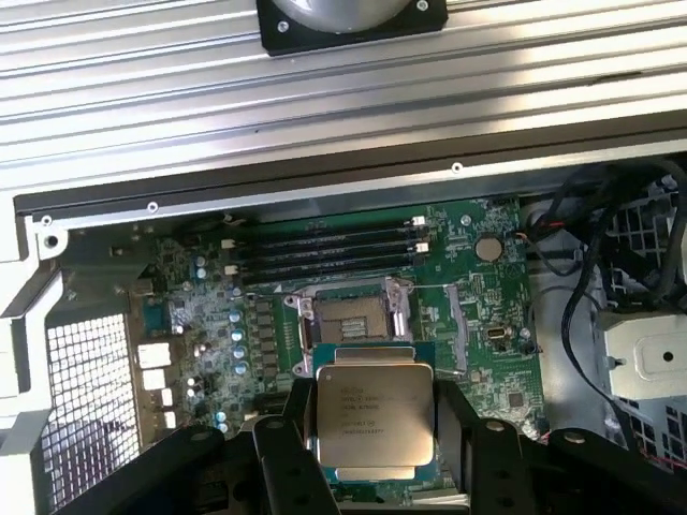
Which has the larger distance to the camera, pixel x=72, y=412 or the cpu at x=373, y=416?
pixel x=72, y=412
Pixel x=72, y=412 and the cpu at x=373, y=416: distance? [metres] Leave out the unit.
0.186
What's the spatial distance between the socket at x=349, y=315 and pixel x=166, y=190? [metres] Leave out the unit.
0.181
I need the depth offset of pixel x=189, y=262 relative to pixel x=166, y=190, please. [metres] Leave out the unit.
0.153
Let me know the depth of pixel x=398, y=124. [metres] Leave out the unit.
0.362
